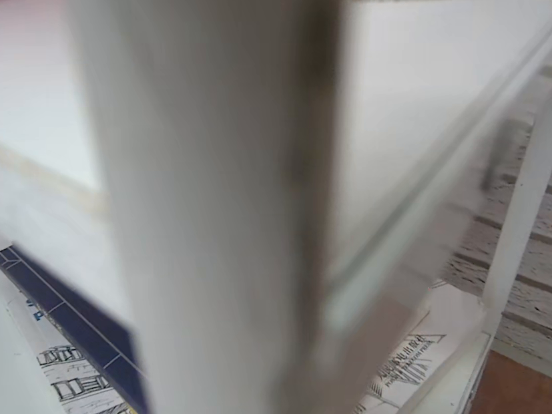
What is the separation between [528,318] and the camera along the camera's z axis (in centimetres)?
47.1

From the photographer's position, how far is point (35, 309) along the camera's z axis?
0.832ft

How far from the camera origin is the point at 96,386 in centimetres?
21.7

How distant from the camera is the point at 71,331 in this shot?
0.23 meters
